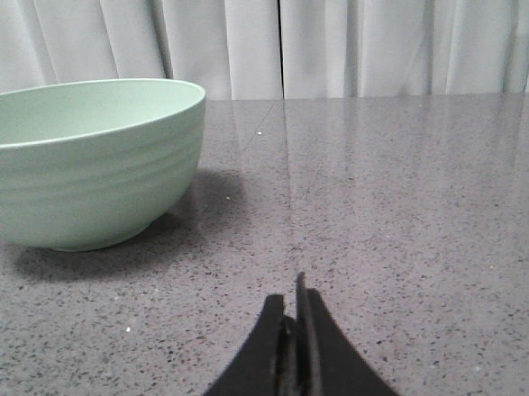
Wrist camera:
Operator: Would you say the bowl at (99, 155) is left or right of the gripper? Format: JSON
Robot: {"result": "left"}
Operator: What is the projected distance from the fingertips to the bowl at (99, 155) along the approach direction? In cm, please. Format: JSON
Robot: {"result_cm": 14.4}
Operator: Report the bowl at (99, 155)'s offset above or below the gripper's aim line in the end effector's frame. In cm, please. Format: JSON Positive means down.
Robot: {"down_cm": -1.0}
